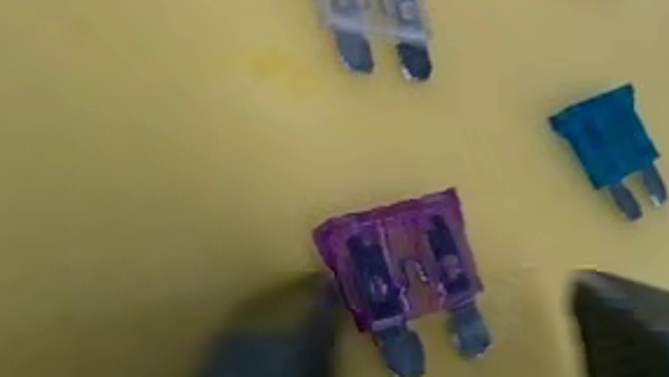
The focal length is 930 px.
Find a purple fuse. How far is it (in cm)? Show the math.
Location: (401, 261)
Edge pixels: (383, 206), (422, 358)
Size in pixels = √((422 - 383)² + (358 - 206)²) = 157 px
True size ≈ 1.8 cm
Distance = focal length · true size / size in pixels = 930 · 1.8 / 157 = 10.7 cm
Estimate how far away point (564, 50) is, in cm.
15.0
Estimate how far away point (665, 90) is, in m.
0.162
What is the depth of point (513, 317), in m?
0.115
